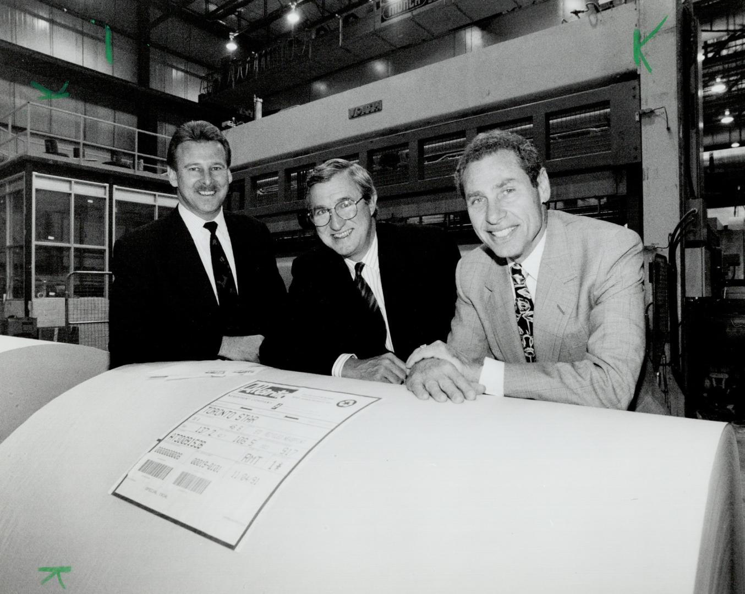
[request] Any idea how wide the man in dark suit near column 193, row 269 is? Answer in a sentence.
[reply] Edge to edge, the man in dark suit near column 193, row 269 spans 1.9 ft.
[request] From this photo, how wide is the man in light plaid suit near column 536, row 293? Answer in a sentence.
[reply] For the man in light plaid suit near column 536, row 293, the width is 1.5 ft.
[request] Am I right that the man with eyeglasses near column 363, row 286 is wider than 2.5 ft? Return a boolean.
[reply] false
